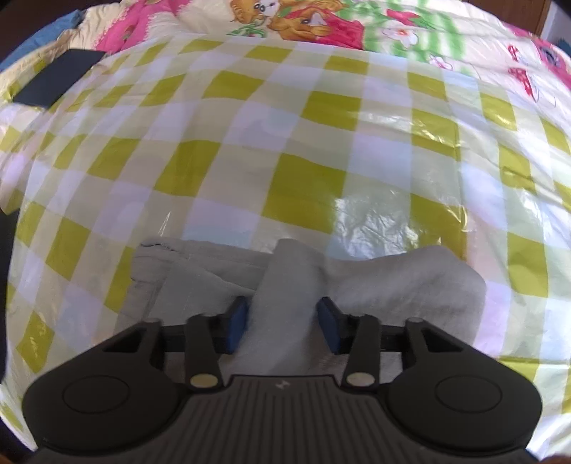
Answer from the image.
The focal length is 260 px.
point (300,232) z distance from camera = 0.19 m
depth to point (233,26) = 0.42 m
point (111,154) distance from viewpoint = 0.25 m
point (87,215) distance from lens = 0.22 m
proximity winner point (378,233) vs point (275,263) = point (275,263)
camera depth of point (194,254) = 0.15 m
